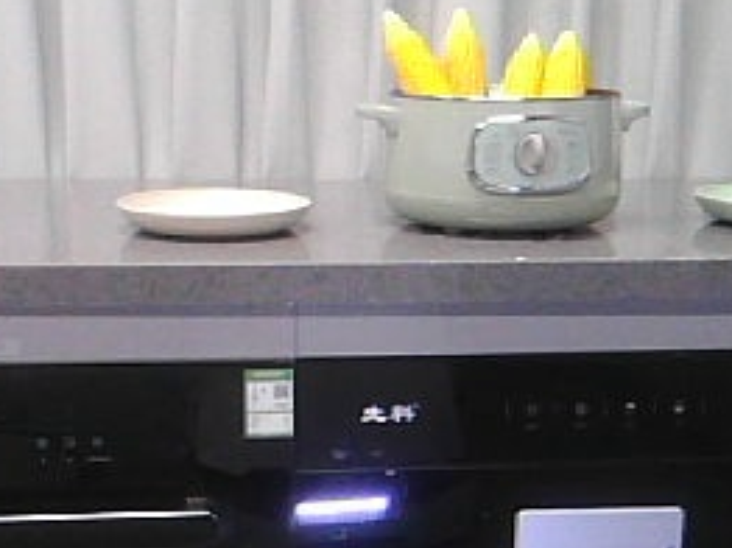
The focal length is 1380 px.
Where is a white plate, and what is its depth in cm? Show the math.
Location: (205, 213)
Opposite edges: (127, 212), (303, 212)
Size in the image = 303 - 127 = 176 px
True size ~ 16.9 cm
Depth = focal length * true size / size in the image = 1380 * 16.9 / 176 = 132.5 cm
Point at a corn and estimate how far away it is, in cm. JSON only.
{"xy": [423, 74], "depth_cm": 140.5}
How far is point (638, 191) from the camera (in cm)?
170.9
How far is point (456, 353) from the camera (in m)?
1.254
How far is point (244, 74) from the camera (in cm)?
179.9
